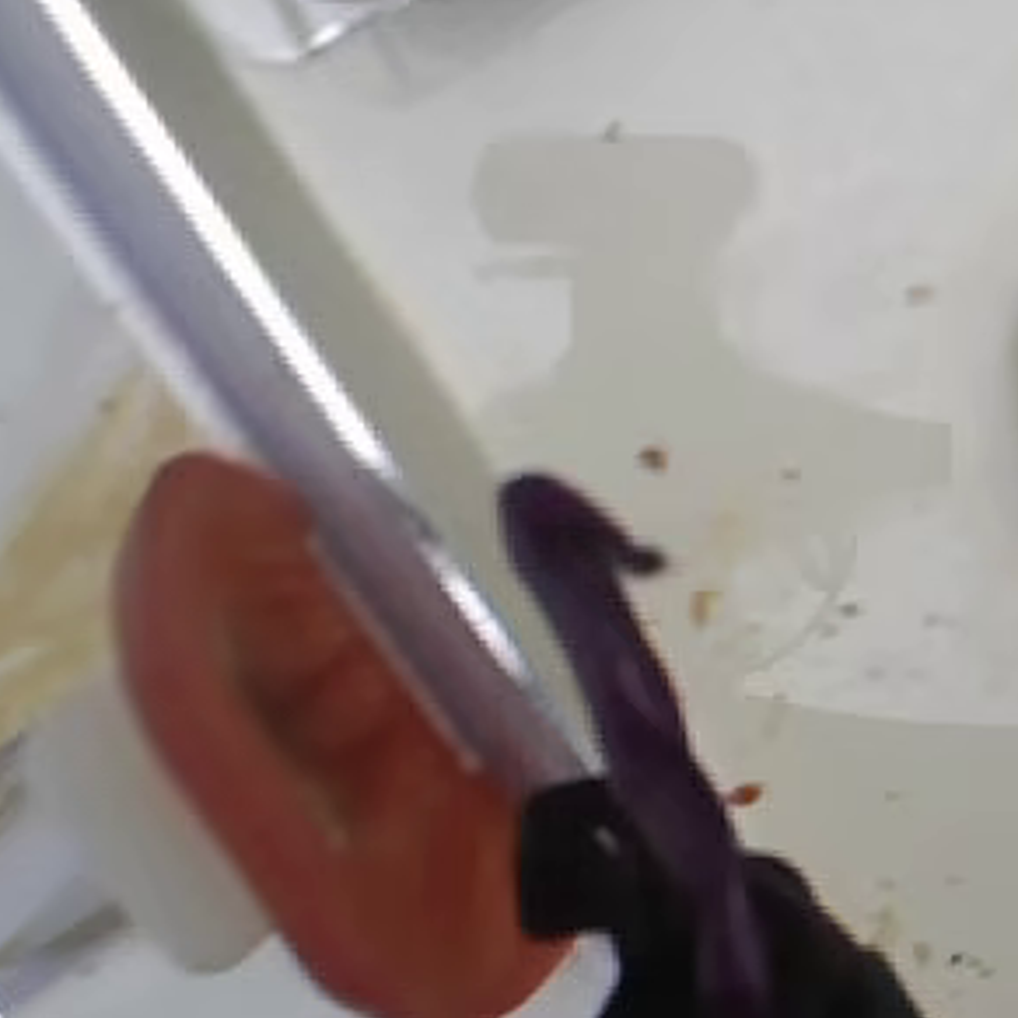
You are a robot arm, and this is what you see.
Camera-to-tomato slice near (376,848) range?
=> 22.7 centimetres
How long does the tomato slice near (376,848) measure from end to end?
=> 8.4 centimetres
